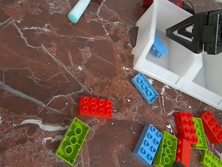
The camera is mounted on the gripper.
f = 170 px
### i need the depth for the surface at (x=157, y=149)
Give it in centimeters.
36.4 centimeters.

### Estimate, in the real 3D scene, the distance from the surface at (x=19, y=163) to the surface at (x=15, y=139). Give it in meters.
0.033 meters.

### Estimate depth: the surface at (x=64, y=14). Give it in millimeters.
386 millimeters.

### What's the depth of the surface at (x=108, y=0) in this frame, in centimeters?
46.6 centimeters.

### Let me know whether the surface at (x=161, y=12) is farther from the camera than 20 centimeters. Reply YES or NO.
YES.

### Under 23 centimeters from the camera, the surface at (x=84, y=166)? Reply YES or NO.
NO.

